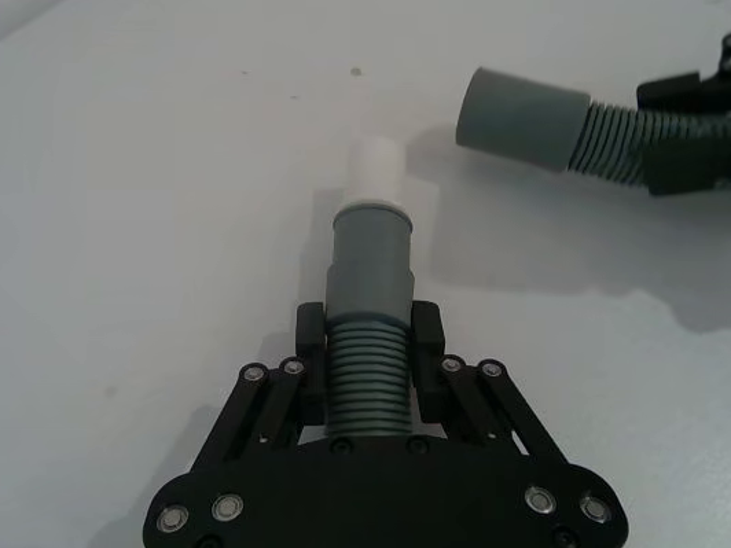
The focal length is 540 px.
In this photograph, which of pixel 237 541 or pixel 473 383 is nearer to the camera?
pixel 237 541

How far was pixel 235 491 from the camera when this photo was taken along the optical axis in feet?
0.324

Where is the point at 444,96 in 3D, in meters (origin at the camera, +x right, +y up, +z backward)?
(0.028, 0.063, -0.190)

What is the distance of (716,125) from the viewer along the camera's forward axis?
0.142 meters

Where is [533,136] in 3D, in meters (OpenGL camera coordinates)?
(0.048, 0.039, -0.153)

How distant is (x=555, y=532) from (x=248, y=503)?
5.4 cm

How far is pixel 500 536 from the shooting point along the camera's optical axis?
0.092 m

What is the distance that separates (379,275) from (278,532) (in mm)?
72

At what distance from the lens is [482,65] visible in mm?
199

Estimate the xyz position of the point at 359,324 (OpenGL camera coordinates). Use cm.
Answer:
(-0.2, -1.3, -14.4)

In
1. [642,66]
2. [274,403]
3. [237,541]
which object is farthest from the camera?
[642,66]

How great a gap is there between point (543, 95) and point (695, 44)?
0.123 metres

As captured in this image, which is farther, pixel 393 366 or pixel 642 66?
pixel 642 66

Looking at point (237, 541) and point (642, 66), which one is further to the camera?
point (642, 66)

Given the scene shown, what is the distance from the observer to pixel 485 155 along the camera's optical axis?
17.7cm

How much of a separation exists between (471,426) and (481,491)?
0.025 meters

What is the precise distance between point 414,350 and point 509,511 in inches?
2.15

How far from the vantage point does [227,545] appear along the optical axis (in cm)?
9.0

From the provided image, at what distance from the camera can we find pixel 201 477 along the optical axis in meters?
0.101

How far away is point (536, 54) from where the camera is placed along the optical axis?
20.5cm

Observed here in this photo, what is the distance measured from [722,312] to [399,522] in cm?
12.2

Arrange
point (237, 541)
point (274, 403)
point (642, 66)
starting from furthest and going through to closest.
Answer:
point (642, 66)
point (274, 403)
point (237, 541)

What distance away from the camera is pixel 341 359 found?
0.142 metres
